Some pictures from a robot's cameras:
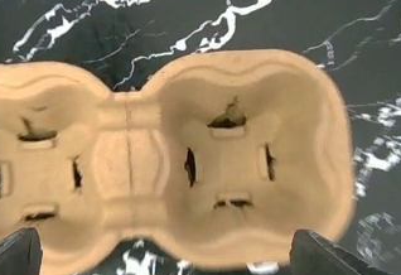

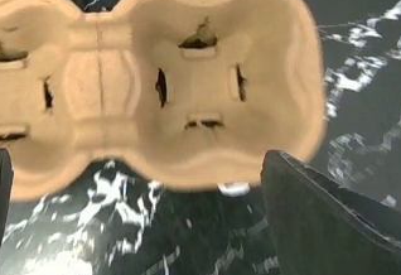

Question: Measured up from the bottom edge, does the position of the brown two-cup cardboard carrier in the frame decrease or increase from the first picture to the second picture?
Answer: Increase

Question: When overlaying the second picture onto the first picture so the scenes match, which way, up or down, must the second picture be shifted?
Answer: Down

